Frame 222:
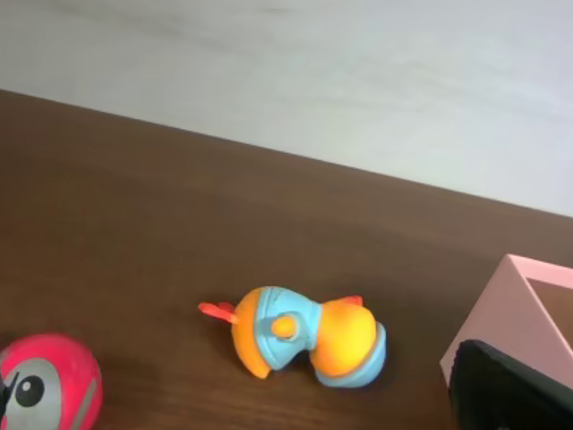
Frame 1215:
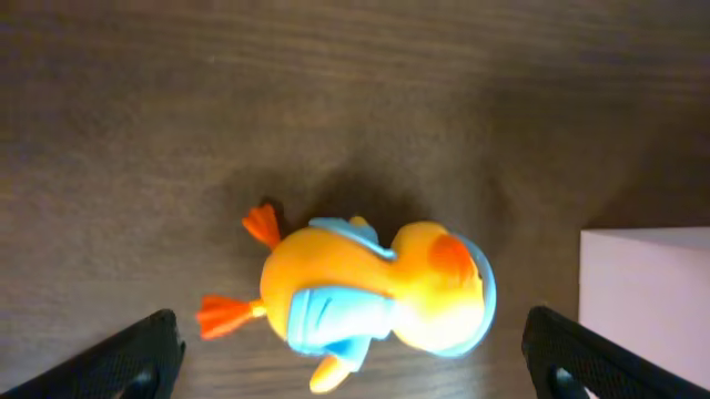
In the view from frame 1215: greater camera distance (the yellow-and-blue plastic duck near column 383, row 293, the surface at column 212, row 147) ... The surface at column 212, row 147
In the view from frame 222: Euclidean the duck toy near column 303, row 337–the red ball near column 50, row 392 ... 6 inches
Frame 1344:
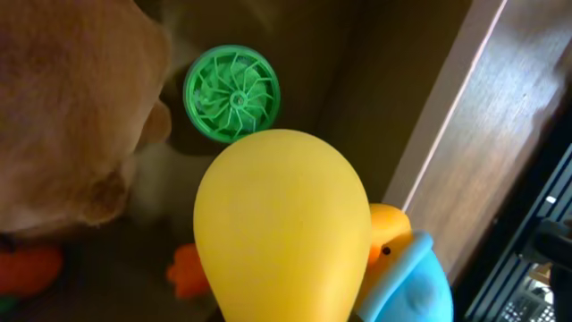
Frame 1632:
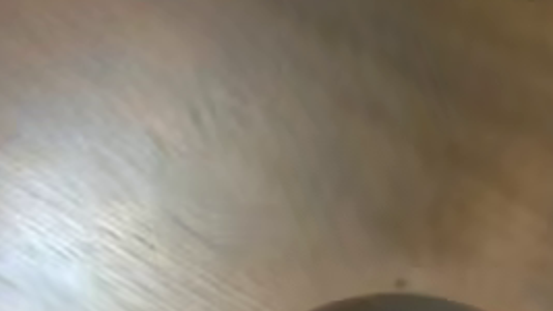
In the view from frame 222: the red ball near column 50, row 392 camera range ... 8 inches
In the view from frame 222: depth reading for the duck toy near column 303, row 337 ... 12 inches
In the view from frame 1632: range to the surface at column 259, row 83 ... 5 inches
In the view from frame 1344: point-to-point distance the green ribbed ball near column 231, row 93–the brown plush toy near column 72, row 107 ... 3 inches
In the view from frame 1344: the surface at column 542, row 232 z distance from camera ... 11 inches
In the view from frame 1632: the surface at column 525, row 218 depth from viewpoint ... 5 inches
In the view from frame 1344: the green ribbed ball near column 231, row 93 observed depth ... 6 inches
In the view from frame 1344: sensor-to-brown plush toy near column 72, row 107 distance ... 3 inches
